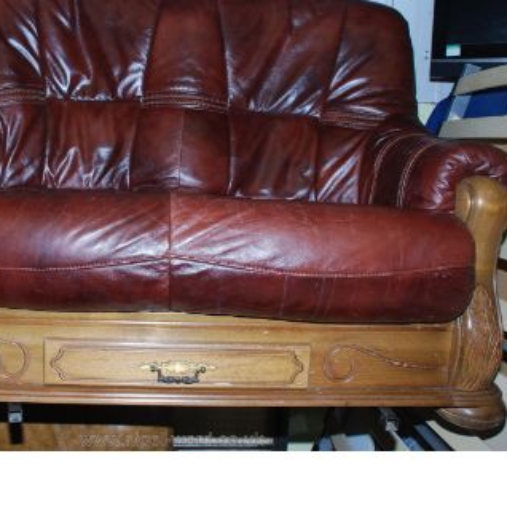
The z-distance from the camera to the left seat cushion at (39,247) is 1.42 m.
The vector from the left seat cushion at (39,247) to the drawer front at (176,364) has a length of 0.37 m.
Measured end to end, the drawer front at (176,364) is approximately 0.53 m.
